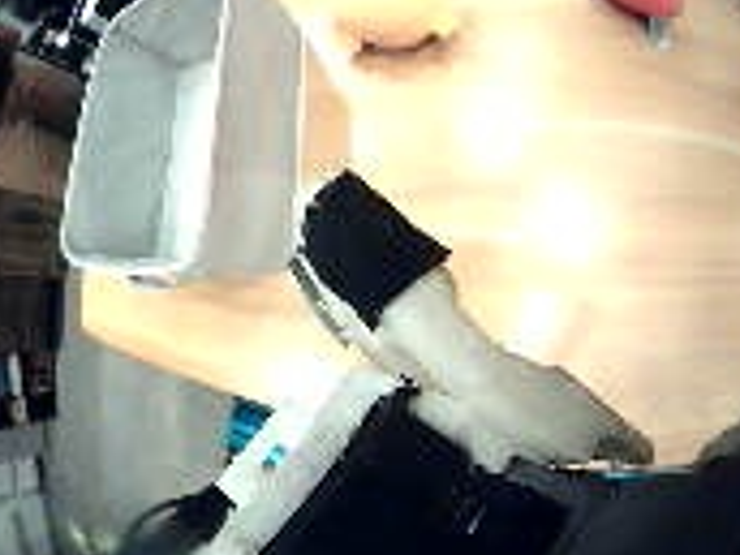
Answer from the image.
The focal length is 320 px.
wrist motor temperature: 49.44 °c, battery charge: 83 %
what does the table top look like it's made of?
it looks like light-coloured wood.
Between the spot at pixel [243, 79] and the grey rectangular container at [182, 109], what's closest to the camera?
The spot at pixel [243, 79].
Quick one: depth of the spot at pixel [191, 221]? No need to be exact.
Around 391 millimetres.
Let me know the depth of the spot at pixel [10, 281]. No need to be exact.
Around 1234 millimetres.
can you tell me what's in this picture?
a blurry view of a light wooden table with an open whitish-grey bin on it, a pale arm-like part with a black tip in the middle, and a bit of something red at the top edge.
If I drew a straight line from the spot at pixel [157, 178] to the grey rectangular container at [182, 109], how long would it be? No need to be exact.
Around 120 millimetres.
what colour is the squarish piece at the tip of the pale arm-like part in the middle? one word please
black
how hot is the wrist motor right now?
the wrist motor is at 49.44 °c.
